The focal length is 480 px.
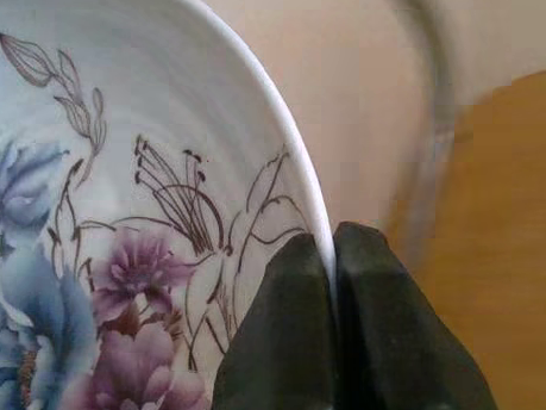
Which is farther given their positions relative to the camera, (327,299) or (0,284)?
(0,284)

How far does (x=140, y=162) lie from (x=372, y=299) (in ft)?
0.300

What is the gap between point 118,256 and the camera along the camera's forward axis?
0.137m

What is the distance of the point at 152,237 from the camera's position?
0.133 meters

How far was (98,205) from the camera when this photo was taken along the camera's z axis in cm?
14.3

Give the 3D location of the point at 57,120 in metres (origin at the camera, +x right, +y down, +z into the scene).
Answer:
(-0.067, -0.026, 0.152)

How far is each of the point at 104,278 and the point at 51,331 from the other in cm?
2.3

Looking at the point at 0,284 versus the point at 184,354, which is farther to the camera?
the point at 0,284

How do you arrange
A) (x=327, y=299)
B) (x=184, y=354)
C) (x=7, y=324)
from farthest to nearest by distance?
(x=7, y=324)
(x=184, y=354)
(x=327, y=299)

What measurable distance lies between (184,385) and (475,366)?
7.6 centimetres

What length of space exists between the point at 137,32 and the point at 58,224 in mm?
62

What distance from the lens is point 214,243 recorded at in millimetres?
123

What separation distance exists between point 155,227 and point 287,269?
6.7cm

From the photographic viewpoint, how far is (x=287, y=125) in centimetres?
9.4

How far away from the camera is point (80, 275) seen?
0.141 m

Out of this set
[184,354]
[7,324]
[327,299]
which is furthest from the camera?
[7,324]

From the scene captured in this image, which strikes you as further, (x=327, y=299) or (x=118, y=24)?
(x=118, y=24)

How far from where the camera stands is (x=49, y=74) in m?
0.150

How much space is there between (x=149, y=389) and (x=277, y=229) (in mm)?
54

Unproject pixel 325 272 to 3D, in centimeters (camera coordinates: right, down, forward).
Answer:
(0.9, 1.1, 8.0)

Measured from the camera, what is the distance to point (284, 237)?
10.5cm

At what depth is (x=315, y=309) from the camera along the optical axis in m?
0.066

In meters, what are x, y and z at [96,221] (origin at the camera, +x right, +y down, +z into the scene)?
(-0.052, 0.005, 0.142)
